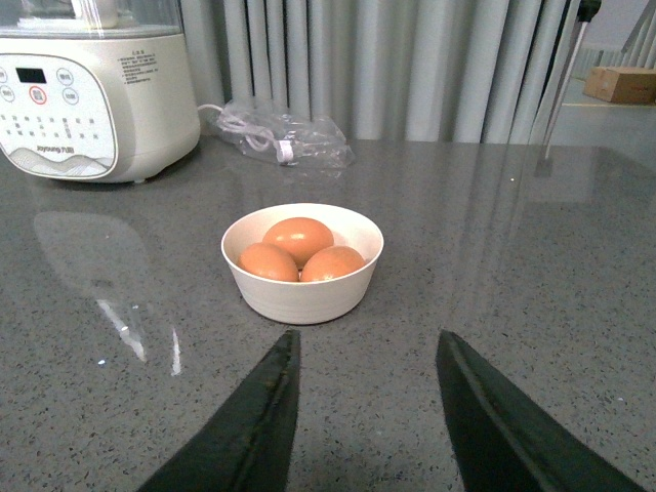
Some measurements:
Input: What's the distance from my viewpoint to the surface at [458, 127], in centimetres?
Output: 71.5 cm
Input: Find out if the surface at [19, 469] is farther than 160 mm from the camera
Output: yep
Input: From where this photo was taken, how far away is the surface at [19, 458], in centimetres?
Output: 20.6 cm
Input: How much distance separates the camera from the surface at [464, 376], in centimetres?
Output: 8.4 cm
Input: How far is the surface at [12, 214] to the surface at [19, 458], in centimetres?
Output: 33.9 cm
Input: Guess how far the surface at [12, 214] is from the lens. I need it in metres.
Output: 0.445 m
